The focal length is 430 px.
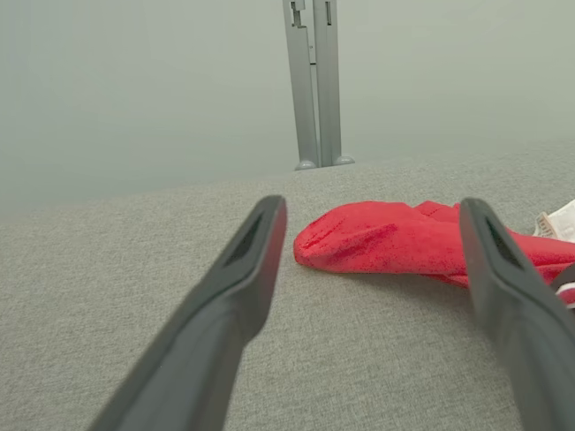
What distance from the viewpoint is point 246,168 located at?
29.98 inches

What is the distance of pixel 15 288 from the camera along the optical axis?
327mm

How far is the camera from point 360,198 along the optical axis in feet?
1.238

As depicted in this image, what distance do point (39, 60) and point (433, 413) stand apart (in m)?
0.680

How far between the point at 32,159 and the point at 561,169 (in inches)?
28.98

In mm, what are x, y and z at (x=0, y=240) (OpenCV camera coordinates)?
(-238, 20, 395)

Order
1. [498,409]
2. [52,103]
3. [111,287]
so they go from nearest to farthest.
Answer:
1. [498,409]
2. [111,287]
3. [52,103]

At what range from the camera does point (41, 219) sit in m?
0.423

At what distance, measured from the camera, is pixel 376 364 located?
0.229 metres

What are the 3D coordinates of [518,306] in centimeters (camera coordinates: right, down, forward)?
(4.3, 1.7, 7.5)

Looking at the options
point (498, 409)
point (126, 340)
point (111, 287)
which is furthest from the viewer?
point (111, 287)

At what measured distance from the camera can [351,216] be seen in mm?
289

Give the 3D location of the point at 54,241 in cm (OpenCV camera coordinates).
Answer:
(-18.6, 2.0, 37.9)

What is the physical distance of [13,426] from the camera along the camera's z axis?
0.232m

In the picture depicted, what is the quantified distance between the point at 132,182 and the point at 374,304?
1.921 feet

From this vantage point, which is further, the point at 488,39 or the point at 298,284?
the point at 488,39

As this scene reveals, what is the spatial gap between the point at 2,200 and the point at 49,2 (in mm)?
325

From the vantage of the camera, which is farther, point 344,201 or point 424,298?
point 344,201

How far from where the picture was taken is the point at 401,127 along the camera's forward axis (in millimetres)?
754

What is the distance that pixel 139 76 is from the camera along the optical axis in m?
0.665

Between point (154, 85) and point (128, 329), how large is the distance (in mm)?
491

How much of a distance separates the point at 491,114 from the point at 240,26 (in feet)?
1.570

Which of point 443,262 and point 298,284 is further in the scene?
point 298,284
